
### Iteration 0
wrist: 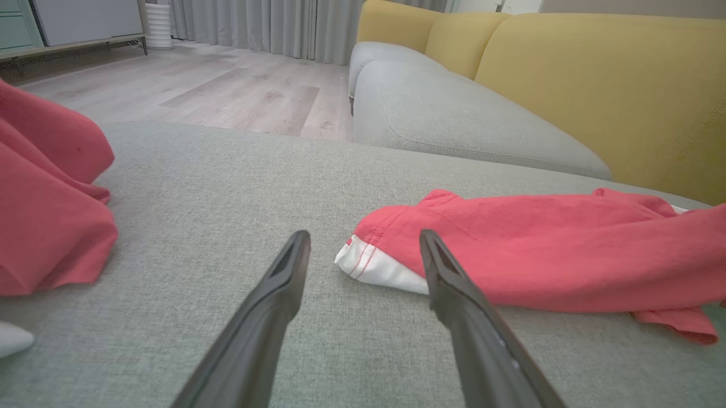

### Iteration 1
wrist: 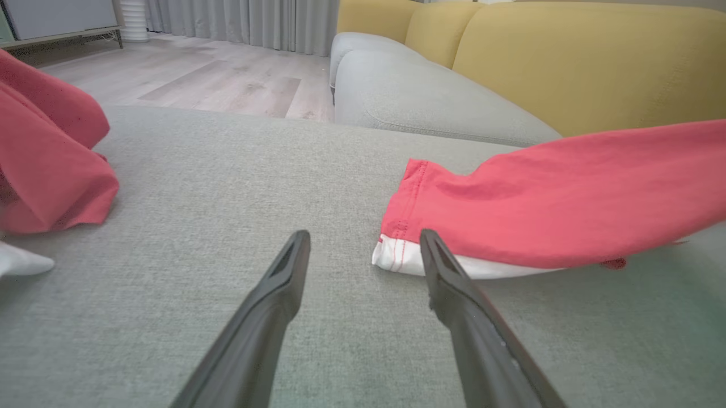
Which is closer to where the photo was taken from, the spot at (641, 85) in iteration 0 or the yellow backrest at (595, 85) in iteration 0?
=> The spot at (641, 85) in iteration 0
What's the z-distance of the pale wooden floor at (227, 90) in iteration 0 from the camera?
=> About 68.6 inches
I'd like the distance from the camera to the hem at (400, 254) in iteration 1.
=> About 6.7 inches
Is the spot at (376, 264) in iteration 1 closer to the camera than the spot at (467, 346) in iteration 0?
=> No
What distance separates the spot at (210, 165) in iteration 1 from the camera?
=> About 9.5 inches
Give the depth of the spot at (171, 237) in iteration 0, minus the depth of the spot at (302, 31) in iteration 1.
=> -116.1 inches
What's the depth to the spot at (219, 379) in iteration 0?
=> About 2.1 inches
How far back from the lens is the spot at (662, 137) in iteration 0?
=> About 22.6 inches
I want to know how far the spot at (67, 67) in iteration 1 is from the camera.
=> About 61.8 inches
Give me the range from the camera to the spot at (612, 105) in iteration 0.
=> About 27.2 inches
